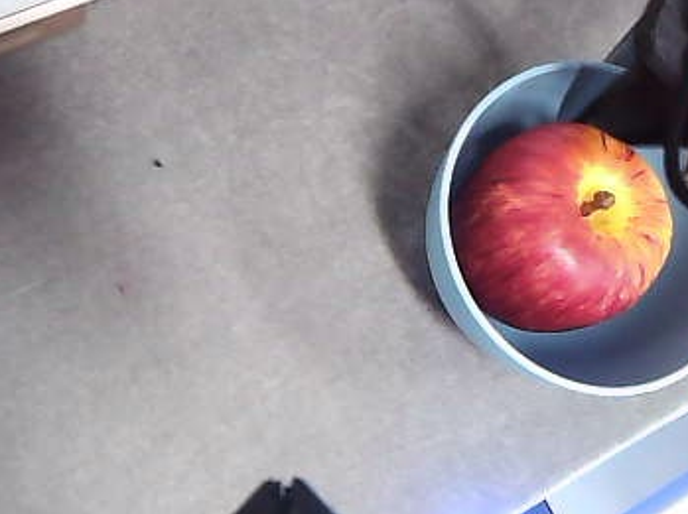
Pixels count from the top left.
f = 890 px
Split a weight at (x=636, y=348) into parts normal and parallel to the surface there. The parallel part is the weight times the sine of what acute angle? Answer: 62 degrees
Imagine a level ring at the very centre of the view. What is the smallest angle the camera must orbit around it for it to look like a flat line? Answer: 68 degrees
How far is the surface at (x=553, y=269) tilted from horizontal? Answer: 45 degrees
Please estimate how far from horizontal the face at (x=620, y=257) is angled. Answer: 19 degrees
